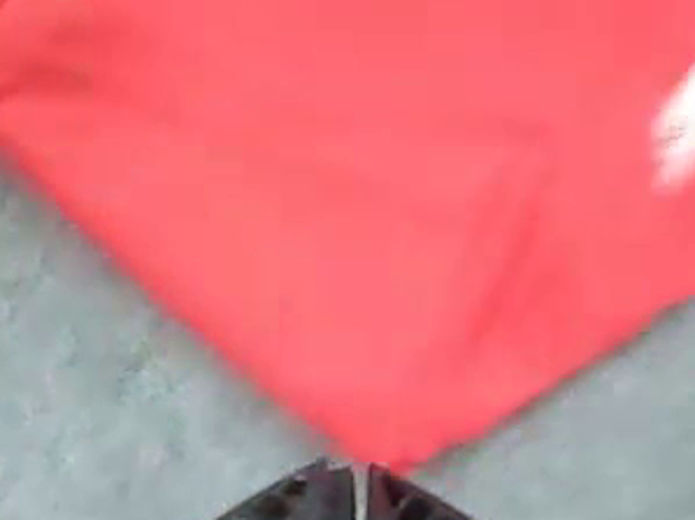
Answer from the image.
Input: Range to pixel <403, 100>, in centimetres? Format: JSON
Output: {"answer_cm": 24.6}
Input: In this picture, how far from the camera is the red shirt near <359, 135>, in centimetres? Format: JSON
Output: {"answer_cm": 24.7}
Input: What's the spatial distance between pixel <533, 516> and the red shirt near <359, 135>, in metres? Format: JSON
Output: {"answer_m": 0.106}
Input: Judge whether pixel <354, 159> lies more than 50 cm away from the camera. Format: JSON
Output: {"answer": false}
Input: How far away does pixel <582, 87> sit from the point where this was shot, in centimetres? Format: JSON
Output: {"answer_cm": 24.7}
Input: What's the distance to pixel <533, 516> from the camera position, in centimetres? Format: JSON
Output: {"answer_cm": 26.3}
